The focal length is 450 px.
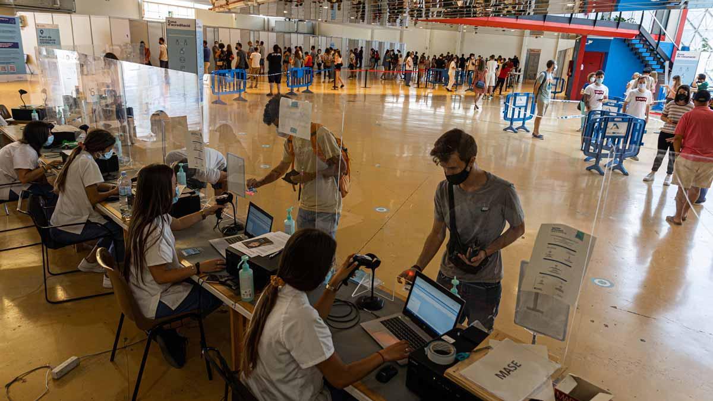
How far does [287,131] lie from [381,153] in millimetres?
5269

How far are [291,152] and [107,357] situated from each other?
183 centimetres

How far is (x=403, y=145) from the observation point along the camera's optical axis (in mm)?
8984

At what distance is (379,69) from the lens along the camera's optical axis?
24672 millimetres

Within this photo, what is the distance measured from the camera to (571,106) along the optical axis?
17125 millimetres

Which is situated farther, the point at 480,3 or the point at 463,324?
the point at 480,3

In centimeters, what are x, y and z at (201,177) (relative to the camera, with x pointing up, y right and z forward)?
(20, -137, 398)

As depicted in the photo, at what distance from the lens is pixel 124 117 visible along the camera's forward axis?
5.53 meters

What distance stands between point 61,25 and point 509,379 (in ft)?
68.1

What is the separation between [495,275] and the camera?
2.41m

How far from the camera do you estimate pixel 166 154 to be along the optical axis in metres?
4.86

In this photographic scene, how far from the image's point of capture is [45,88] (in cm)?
813

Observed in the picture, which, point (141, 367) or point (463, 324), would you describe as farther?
point (141, 367)

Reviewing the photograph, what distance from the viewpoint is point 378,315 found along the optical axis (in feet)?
7.55

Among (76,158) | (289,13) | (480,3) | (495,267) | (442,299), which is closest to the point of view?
(442,299)

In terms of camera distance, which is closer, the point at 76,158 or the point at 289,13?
the point at 76,158

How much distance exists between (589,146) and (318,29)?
26675mm

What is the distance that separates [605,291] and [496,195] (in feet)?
7.49

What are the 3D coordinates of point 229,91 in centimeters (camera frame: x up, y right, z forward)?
(214, -249, 887)

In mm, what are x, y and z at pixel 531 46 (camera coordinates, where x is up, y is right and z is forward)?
(8993, 10187, 26281)

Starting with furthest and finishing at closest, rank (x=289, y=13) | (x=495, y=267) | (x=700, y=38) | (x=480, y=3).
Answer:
(x=700, y=38) > (x=289, y=13) > (x=480, y=3) > (x=495, y=267)

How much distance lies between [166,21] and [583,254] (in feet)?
20.2

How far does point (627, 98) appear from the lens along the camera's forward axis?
969 centimetres
